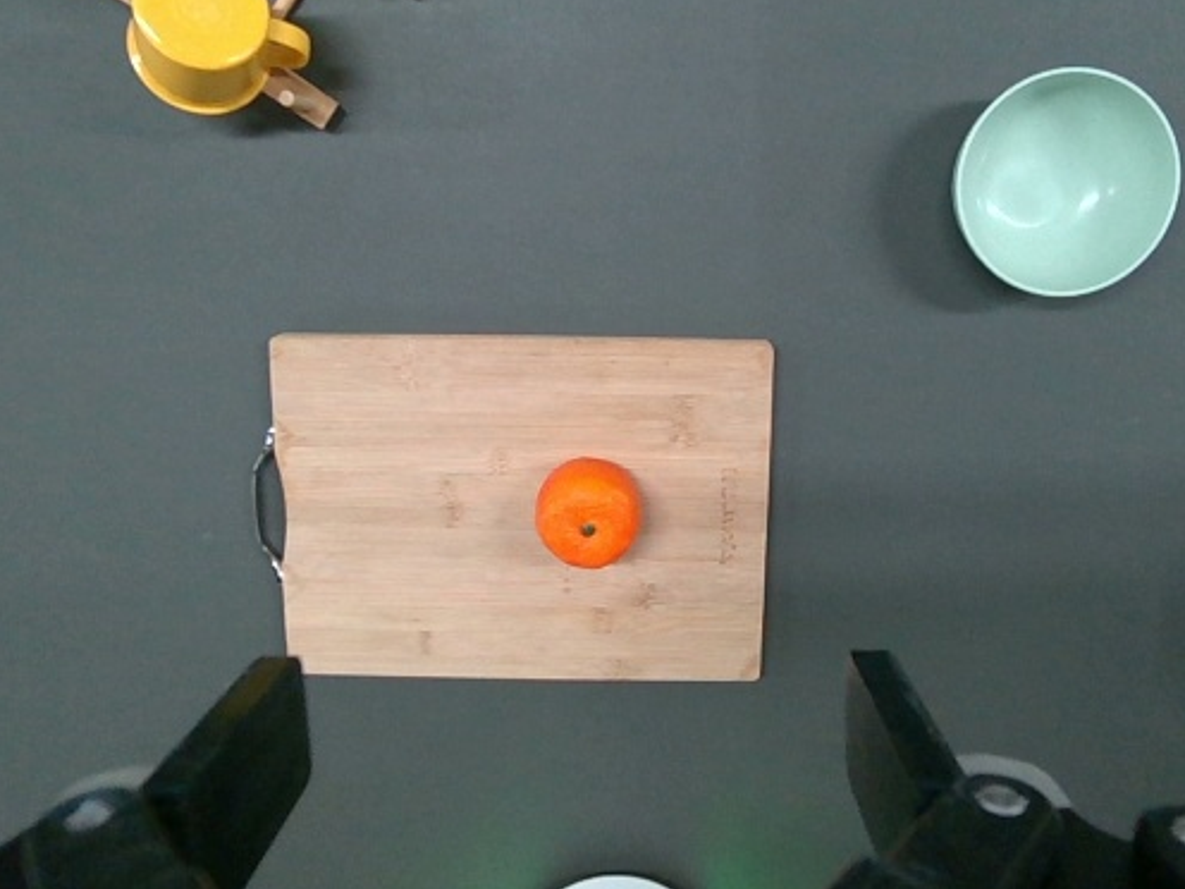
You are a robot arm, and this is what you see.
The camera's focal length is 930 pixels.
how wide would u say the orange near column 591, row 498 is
I'd say 64 millimetres.

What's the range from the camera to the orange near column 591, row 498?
Approximately 568 millimetres.

